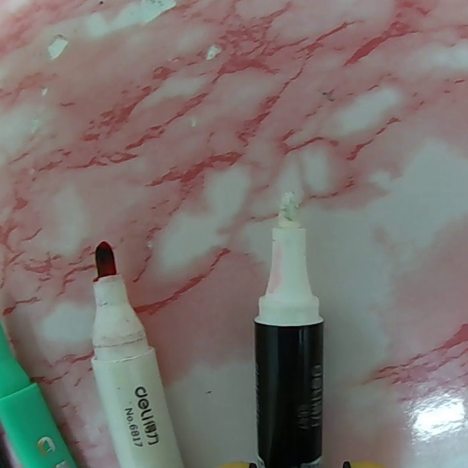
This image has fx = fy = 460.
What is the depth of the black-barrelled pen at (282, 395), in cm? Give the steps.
Real span: about 1.3 cm
Opposite edges: (256, 395), (322, 395)
Span in the image = 322 - 256 = 66 px
Depth = focal length * real span / span in the image = 460 * 1.3 / 66 = 9.1 cm
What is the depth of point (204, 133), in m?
0.103
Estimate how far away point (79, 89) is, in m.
0.102
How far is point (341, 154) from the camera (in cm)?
10.2
